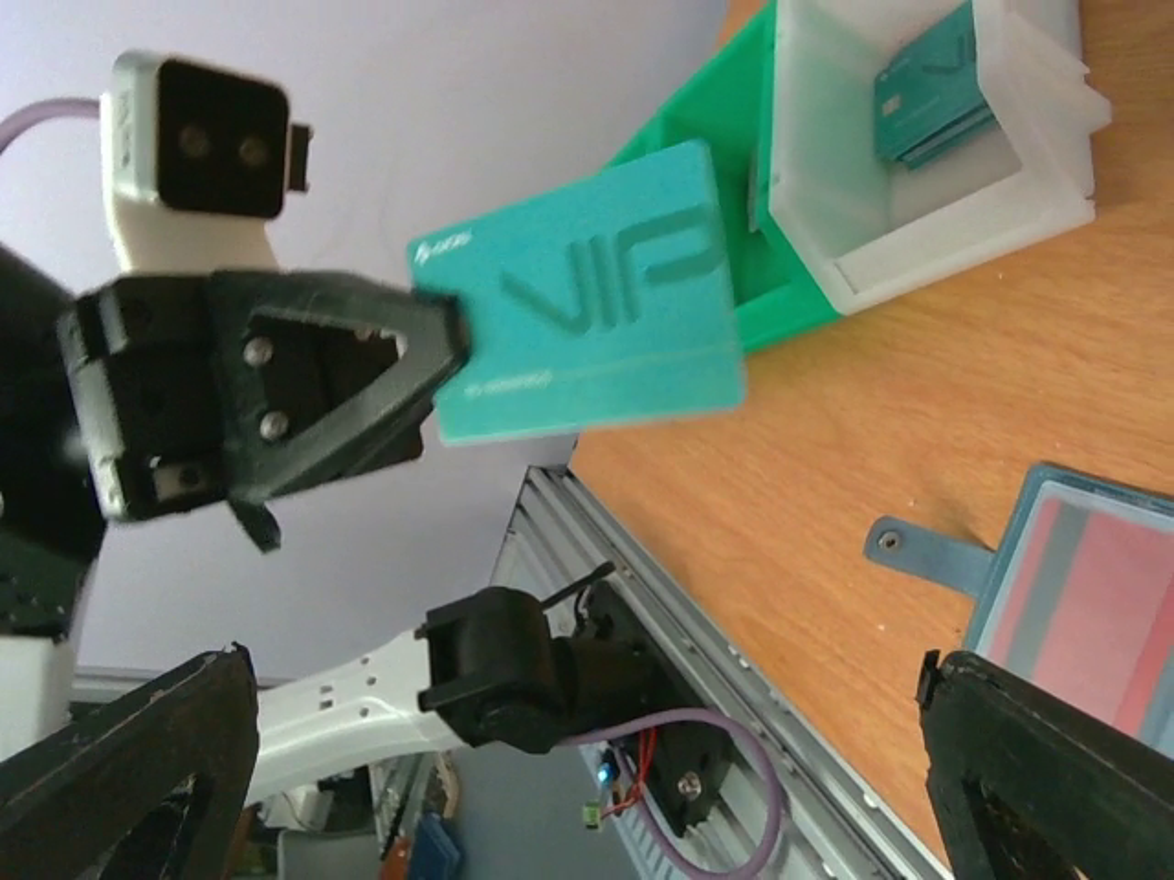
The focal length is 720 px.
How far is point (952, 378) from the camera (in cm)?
33.6
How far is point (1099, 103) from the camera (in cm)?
28.2
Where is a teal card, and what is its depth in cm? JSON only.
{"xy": [593, 285], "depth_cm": 15.9}
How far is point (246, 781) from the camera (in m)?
0.09
